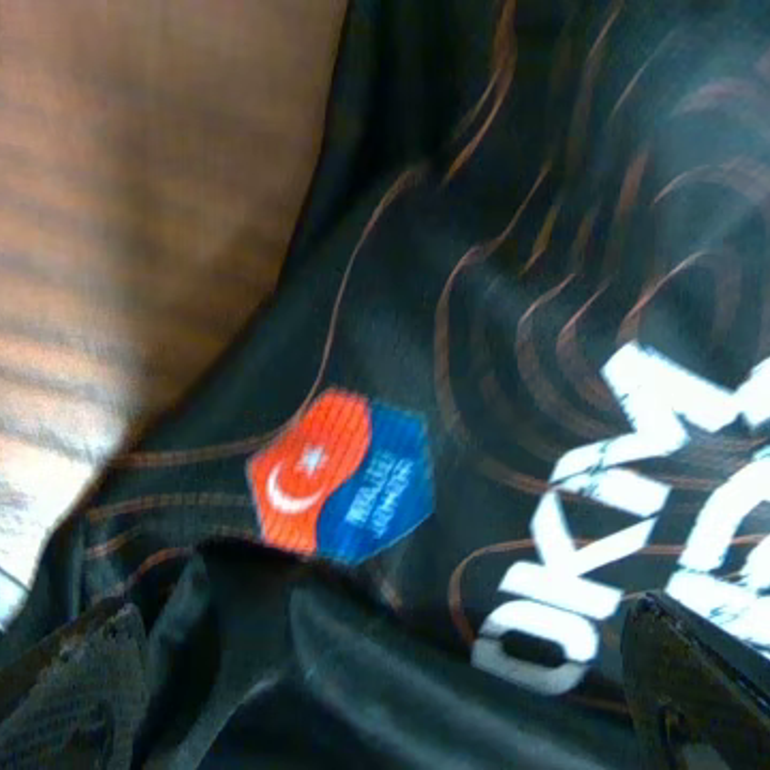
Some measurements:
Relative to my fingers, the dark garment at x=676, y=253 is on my right.
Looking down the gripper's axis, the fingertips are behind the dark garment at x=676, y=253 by 87mm.
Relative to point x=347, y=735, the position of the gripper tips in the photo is higher.
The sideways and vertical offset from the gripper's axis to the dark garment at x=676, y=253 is 68mm to the right and 29mm up.
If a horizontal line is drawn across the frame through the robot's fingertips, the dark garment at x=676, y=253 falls above it.
